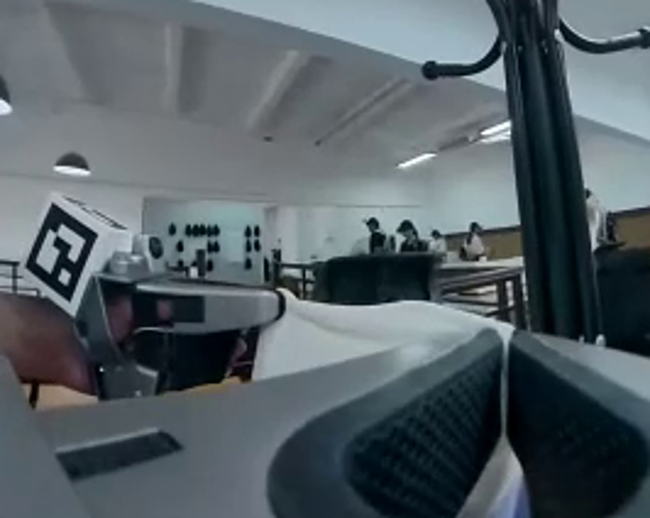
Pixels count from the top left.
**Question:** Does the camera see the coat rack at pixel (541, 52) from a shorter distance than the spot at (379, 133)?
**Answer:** yep

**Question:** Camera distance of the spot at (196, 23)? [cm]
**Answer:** 156.6 cm

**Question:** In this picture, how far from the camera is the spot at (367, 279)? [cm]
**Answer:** 92.5 cm

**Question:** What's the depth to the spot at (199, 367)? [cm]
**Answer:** 32.6 cm

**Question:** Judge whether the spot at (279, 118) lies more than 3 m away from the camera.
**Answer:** yep

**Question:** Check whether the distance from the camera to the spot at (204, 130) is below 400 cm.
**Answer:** nope

